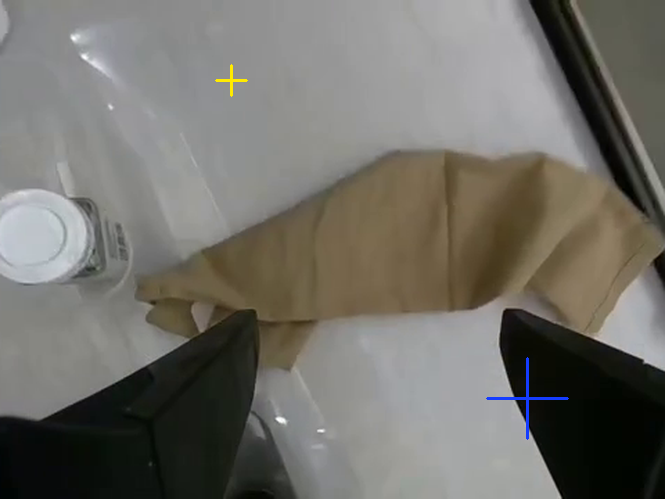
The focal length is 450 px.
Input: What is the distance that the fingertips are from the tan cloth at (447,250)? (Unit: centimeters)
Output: 25.3 cm
